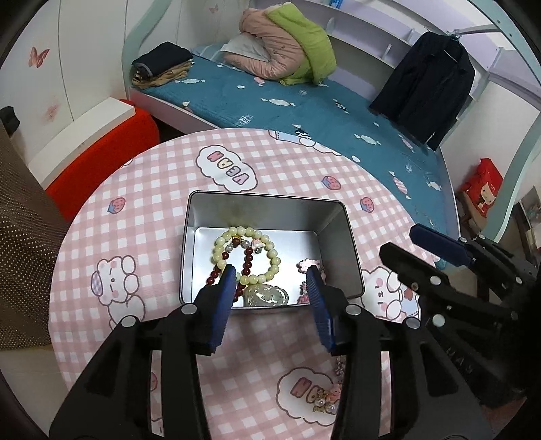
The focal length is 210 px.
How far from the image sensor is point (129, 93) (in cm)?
85.5

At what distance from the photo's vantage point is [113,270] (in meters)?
0.17

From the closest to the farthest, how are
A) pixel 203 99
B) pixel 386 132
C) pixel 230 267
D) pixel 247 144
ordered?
1. pixel 230 267
2. pixel 247 144
3. pixel 203 99
4. pixel 386 132

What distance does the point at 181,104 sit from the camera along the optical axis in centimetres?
78.2

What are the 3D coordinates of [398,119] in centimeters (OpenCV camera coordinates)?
(87.8, -67.5, 111.6)

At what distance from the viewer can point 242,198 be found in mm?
178

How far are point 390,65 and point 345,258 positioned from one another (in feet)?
5.13

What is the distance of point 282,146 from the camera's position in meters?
0.32

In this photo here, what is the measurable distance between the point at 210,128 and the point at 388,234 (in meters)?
0.78

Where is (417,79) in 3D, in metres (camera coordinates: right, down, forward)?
(0.939, -0.880, 0.849)

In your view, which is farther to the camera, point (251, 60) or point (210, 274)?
point (251, 60)

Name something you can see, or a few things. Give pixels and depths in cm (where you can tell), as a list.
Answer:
- pale yellow-green bead bracelet (274, 257)
- pale jade-like pendant (265, 296): 19.6 cm
- dark red bead bracelet (248, 263)
- small pink charm (309, 264)
- silver metal tin (340, 237): 19.6 cm
- teal cover (304, 112): 93.7 cm

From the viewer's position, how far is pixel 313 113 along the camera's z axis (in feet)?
3.13

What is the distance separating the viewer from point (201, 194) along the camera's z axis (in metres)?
0.17

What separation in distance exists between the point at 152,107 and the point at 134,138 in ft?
0.65

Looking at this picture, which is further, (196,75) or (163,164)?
(196,75)

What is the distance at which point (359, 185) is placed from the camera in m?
0.32

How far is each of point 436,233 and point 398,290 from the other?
0.15 meters
